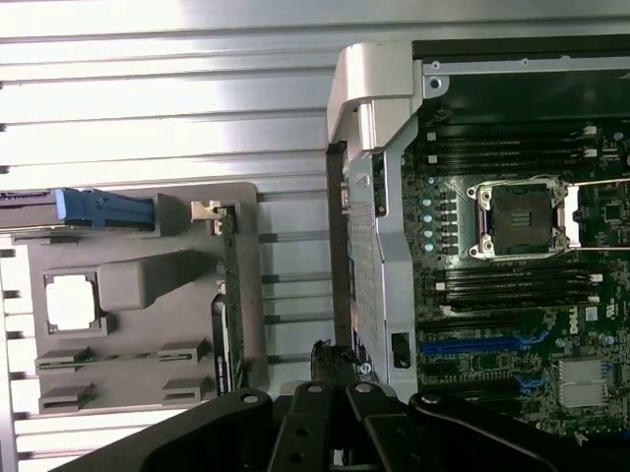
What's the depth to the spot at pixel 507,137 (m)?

0.360 meters

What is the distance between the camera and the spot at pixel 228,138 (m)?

0.373 meters

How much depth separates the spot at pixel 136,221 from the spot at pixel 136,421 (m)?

0.076 meters

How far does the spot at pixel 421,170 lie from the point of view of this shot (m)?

0.357 meters

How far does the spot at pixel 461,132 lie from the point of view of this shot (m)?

0.357 meters

